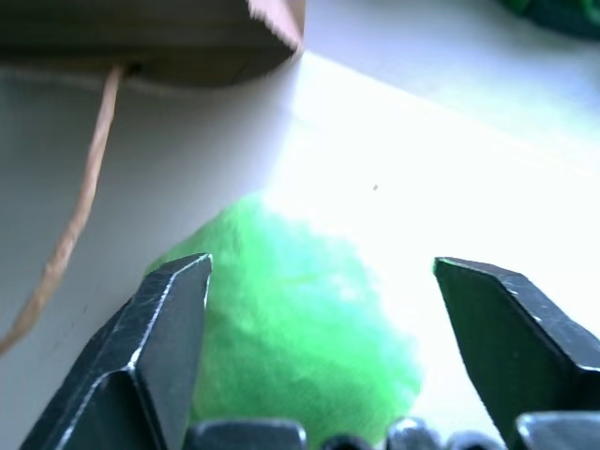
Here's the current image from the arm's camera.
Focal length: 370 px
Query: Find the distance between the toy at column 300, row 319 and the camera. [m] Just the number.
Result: 0.107
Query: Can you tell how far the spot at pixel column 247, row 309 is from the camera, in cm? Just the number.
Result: 10.8
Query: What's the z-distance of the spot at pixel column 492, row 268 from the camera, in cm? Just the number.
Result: 8.0
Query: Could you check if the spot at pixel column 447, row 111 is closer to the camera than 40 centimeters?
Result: Yes.
